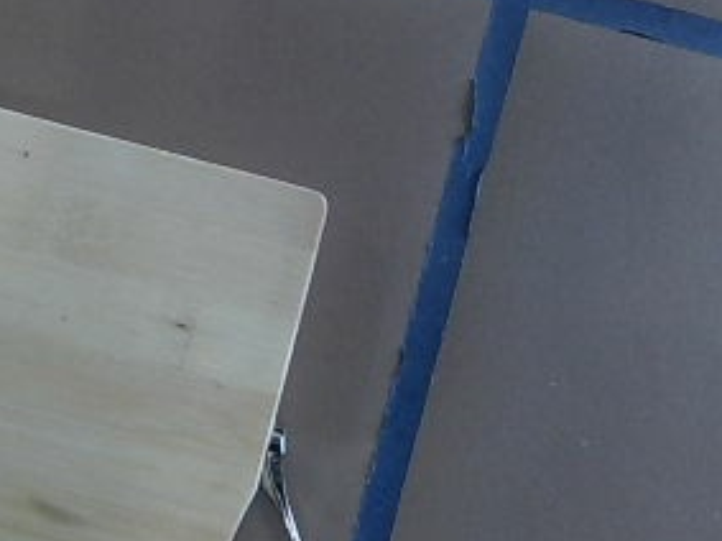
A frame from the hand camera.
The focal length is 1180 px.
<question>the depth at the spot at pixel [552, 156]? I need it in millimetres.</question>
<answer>335</answer>
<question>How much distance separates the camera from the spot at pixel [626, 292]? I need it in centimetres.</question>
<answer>33.8</answer>
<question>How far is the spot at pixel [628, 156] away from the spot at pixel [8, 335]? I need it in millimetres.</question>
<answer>177</answer>
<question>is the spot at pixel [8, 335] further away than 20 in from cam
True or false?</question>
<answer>False.</answer>
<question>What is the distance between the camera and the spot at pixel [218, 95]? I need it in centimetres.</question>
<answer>32.4</answer>
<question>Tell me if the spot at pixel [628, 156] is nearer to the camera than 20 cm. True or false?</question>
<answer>False.</answer>
